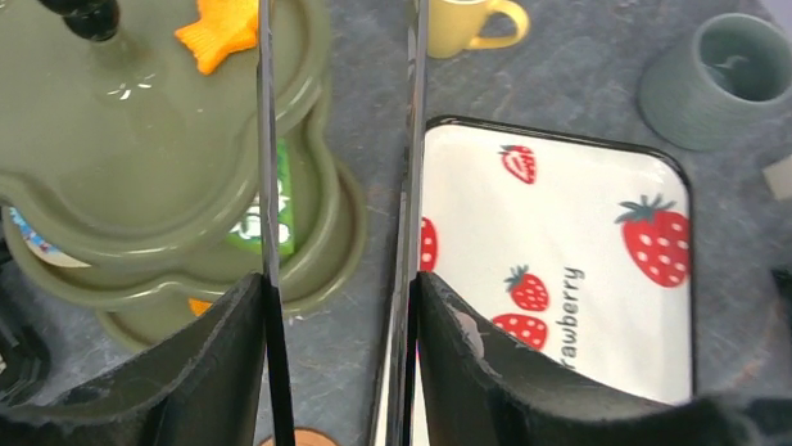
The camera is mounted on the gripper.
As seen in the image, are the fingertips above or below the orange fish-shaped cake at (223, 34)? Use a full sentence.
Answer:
In the image, the fingertips are below the orange fish-shaped cake at (223, 34).
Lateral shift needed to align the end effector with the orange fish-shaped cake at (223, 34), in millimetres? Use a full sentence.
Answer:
The arm's lateral step to align the jaws with the orange fish-shaped cake at (223, 34) is 57 mm left.
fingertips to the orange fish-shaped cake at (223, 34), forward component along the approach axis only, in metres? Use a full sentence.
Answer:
The fingertips would draw even with the orange fish-shaped cake at (223, 34) after a forward move of 0.157 m.
